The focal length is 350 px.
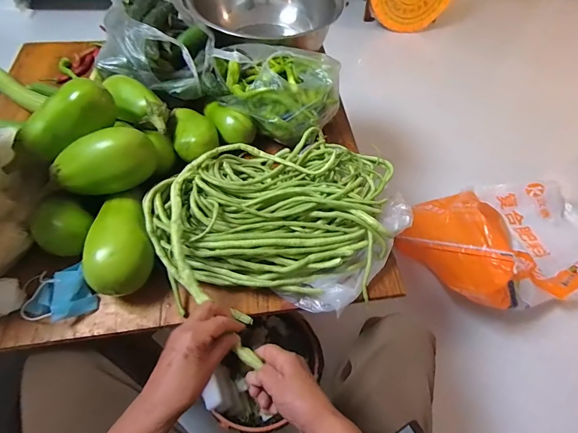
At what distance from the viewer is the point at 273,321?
2.711 feet

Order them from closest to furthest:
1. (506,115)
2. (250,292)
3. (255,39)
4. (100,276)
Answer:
(100,276) → (250,292) → (255,39) → (506,115)

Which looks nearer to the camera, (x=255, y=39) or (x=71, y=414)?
(x=71, y=414)

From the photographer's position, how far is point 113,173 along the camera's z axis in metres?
0.53

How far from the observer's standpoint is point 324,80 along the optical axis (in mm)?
658

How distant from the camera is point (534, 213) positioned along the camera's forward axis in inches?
49.04

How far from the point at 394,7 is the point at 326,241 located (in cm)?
180.5

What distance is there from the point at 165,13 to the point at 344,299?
654 millimetres

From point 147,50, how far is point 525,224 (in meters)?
1.34

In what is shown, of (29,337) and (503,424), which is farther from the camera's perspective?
(503,424)

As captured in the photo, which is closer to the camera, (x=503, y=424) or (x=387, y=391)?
(x=387, y=391)

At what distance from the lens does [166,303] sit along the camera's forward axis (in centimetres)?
53.6

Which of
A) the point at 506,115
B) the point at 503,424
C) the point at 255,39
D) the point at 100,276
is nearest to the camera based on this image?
the point at 100,276

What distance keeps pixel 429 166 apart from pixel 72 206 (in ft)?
4.63

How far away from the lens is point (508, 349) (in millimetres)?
1211

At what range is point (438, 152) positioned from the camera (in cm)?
153.3

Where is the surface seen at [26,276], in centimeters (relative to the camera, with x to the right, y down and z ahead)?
(-39.5, 9.1, 54.9)

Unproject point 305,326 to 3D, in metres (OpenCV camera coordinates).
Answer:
(0.039, 0.251, 0.786)

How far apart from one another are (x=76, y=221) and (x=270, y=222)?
290 millimetres

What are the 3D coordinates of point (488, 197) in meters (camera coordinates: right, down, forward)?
(0.756, -0.072, 1.273)

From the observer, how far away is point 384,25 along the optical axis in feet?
6.24

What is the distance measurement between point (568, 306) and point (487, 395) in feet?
1.46

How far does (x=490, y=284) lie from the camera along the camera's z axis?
2.665 feet
